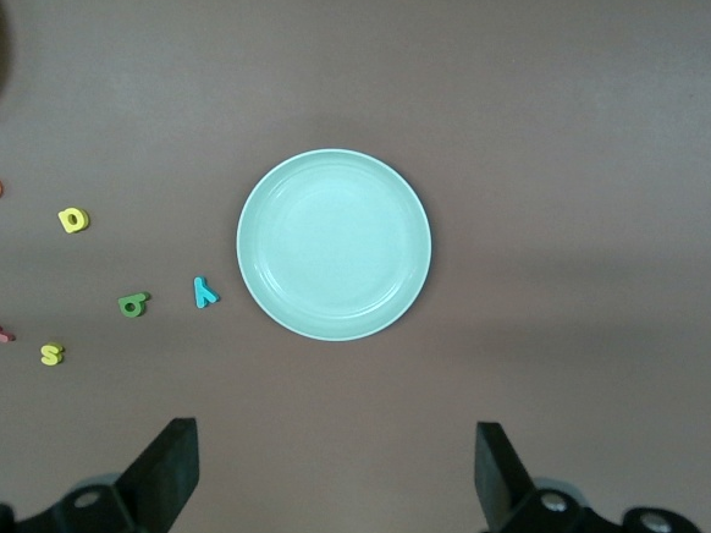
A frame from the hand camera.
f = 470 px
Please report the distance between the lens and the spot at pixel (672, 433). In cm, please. 53.0 cm
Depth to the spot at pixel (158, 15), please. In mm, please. 468 mm
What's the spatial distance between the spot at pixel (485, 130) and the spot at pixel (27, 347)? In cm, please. 57.1 cm
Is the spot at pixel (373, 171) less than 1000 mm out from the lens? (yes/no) yes
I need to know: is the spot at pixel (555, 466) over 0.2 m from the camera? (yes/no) yes
